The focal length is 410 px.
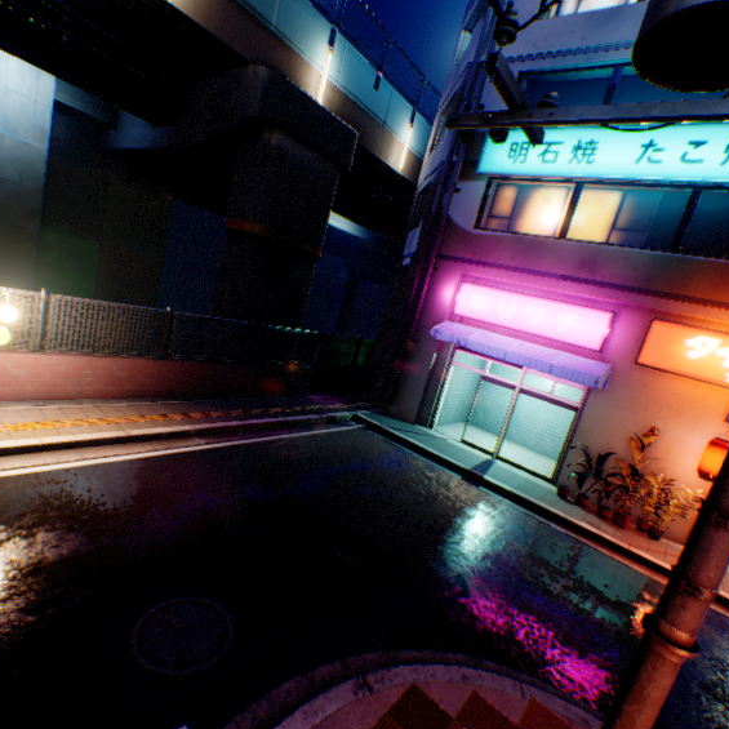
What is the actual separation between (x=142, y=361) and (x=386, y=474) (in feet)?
21.3

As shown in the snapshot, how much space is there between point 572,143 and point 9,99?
1889cm

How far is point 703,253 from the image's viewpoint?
33.6ft

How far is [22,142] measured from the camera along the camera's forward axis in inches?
620

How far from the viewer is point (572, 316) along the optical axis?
11487mm

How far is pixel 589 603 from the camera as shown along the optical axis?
688cm

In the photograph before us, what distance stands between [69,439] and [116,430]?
2.93 feet

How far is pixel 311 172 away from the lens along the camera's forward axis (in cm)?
1405

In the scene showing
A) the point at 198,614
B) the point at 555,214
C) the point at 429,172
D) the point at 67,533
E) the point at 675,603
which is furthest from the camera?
the point at 429,172

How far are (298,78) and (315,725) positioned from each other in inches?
628

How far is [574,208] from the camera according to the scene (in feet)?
39.7

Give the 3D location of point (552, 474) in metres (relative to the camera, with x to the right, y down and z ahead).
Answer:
(5.57, 3.26, 11.94)

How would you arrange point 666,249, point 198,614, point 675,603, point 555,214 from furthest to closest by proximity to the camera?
point 555,214, point 666,249, point 198,614, point 675,603

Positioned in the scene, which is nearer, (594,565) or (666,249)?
(594,565)

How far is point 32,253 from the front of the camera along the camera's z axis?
16.8 meters

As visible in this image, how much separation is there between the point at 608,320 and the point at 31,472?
1290 cm

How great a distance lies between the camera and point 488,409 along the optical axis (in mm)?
16192

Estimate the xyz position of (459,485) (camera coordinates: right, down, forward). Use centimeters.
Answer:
(250, 317, 1057)

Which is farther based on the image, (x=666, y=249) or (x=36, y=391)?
(x=666, y=249)

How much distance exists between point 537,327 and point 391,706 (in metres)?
10.4

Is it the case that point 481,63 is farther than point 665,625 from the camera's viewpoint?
Yes

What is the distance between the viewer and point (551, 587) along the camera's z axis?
706 centimetres

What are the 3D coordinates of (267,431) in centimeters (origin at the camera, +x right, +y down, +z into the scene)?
(-252, 178, 1081)
